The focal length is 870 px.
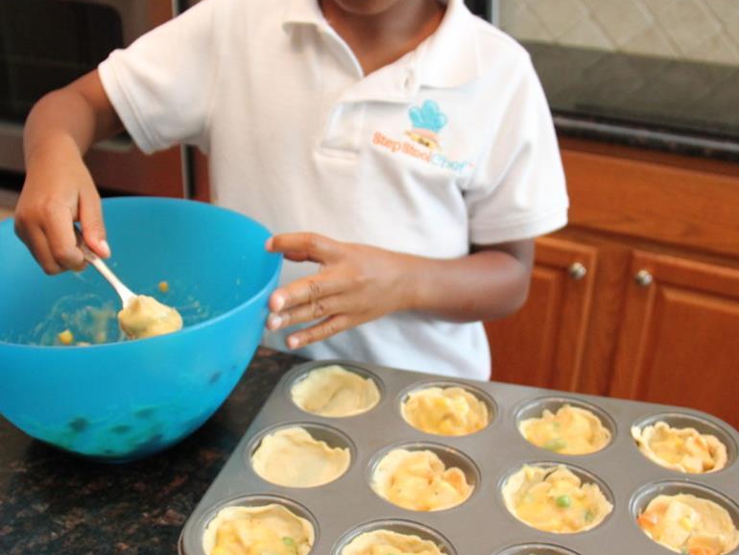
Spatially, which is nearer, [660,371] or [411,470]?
[411,470]

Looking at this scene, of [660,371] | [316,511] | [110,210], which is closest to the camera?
[316,511]

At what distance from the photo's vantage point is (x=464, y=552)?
2.30 feet

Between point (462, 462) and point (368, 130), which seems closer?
point (462, 462)

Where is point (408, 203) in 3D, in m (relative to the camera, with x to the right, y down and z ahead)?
(0.05, -0.09, 1.10)

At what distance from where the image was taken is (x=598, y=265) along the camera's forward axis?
1.82 metres

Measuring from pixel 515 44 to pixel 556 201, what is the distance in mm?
205

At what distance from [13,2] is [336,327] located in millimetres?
1520

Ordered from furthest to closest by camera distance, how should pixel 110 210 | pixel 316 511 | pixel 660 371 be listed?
pixel 660 371
pixel 110 210
pixel 316 511

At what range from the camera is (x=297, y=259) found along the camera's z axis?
2.87ft

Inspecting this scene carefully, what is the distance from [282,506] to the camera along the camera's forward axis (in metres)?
0.75

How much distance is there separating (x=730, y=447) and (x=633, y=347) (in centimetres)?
105

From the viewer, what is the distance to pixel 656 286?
5.89ft

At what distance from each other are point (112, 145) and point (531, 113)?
1204mm

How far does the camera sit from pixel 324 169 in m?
1.09

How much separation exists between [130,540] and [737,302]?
1.39 m

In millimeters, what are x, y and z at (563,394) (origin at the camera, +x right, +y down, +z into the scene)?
(201, 121, 910)

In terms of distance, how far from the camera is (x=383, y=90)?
3.45 ft

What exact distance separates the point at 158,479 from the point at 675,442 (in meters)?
0.49

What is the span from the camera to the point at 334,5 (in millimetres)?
1109

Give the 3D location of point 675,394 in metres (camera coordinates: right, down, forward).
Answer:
(0.65, 0.25, 1.88)

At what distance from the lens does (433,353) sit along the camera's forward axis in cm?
117
